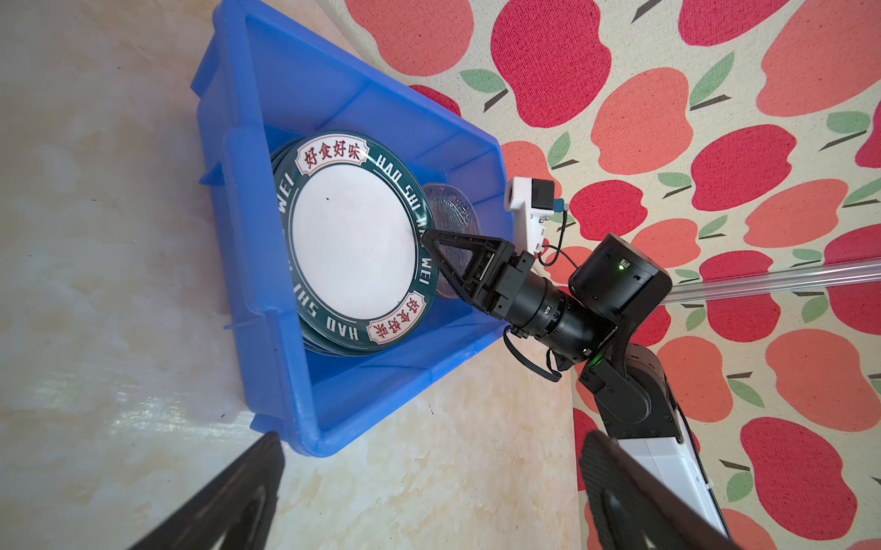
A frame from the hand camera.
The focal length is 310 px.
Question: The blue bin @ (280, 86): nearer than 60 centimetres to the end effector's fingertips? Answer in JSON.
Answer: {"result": true}

